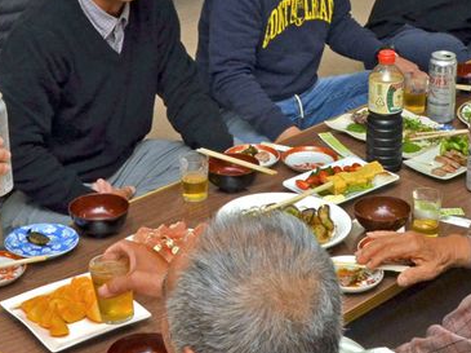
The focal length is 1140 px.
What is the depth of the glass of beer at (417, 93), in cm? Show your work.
Endpoints: (417, 72), (414, 113)
Physical size ≈ 13.0 cm
Size in the image = √((417 - 414)² + (113 - 72)²) = 41 px
Depth = focal length · physical size / size in the image = 1140 · 13.0 / 41 = 361.5 cm
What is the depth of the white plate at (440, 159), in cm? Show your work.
Endpoints: (409, 169), (465, 137)
Physical size ≈ 18.0 cm
Size in the image = √((465 - 409)² + (169 - 137)²) = 64 px
Depth = focal length · physical size / size in the image = 1140 · 18.0 / 64 = 320.6 cm
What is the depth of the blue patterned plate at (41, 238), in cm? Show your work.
Endpoints: (3, 240), (80, 240)
Physical size ≈ 18.4 cm
Size in the image = 80 - 3 = 77 px
Depth = focal length · physical size / size in the image = 1140 · 18.4 / 77 = 272.4 cm
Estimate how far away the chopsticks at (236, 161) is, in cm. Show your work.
Endpoints: (196, 149), (277, 174)
Physical size ≈ 22.9 cm
Size in the image = √((277 - 196)² + (174 - 149)²) = 85 px
Depth = focal length · physical size / size in the image = 1140 · 22.9 / 85 = 307.1 cm
